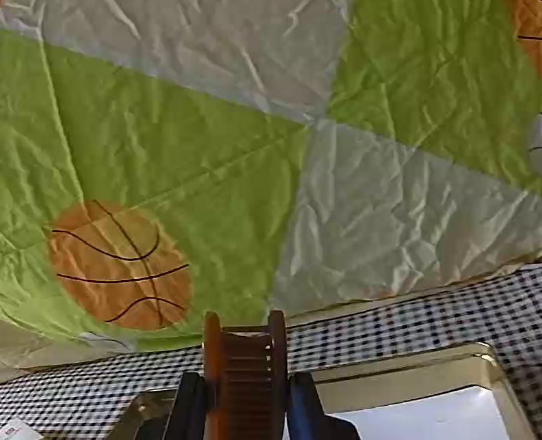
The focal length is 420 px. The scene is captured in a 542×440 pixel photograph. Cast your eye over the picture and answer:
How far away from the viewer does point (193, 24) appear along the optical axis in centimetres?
36.8

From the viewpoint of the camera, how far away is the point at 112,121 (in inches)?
15.28

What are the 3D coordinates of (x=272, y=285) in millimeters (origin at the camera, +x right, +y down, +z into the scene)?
(2, 66, 424)

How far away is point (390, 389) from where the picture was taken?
0.284 meters

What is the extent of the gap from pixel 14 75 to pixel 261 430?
0.440 m

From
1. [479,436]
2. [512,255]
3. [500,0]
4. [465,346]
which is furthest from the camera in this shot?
[512,255]

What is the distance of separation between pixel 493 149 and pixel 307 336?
0.912 ft

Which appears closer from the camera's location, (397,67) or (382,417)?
(382,417)

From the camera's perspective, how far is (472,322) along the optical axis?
0.359 metres

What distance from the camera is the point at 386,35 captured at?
0.365 meters

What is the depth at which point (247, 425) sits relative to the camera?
111mm

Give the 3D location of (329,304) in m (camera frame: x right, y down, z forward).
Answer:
(0.062, 0.089, 0.439)

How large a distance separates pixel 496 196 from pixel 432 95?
0.122 meters

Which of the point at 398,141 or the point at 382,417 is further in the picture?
the point at 398,141

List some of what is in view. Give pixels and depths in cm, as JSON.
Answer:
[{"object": "tray", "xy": [484, 360], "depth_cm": 25.8}, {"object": "amber comb", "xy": [243, 413], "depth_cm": 11.1}]

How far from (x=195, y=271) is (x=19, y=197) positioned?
21.6 centimetres

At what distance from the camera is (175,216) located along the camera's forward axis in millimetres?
409

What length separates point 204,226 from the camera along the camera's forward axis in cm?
41.0
